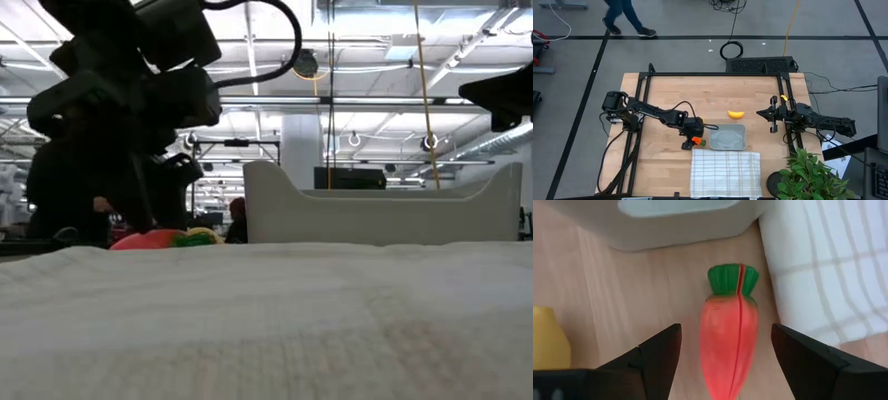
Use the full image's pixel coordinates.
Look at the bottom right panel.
the carrot seen at column 730, row 339/the point at column 545, row 248 closer to camera: The carrot seen at column 730, row 339.
lens-to-point at column 547, row 300 distance: 0.123 m.
which farther the point at column 727, row 378 vs the point at column 670, row 283: The point at column 670, row 283.
larger camera distance the point at column 590, row 361 or the point at column 813, row 371: The point at column 590, row 361.
